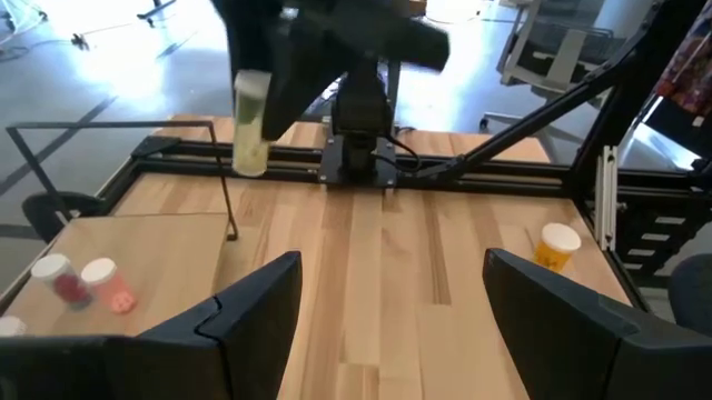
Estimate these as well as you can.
If the orange bottle at <553, 247> were pushed directly away from the pale bottle at <250, 126>, would it move to the left or right in the image?
right

If the picture loses rows of pixels from its top, does the pale bottle at <250, 126> outlast the orange bottle at <553, 247>?
no

From the camera's view, which side of the orange bottle at <553, 247> should I push, right or left, to slide it toward the pale bottle at <250, 126>?
right

After rotating the image 180 degrees, would the pale bottle at <250, 126> be shown higher than the orange bottle at <553, 247>?
no

Which of the pale bottle at <250, 126> or the orange bottle at <553, 247> could the wrist camera touch with a shorter straight move?
the pale bottle

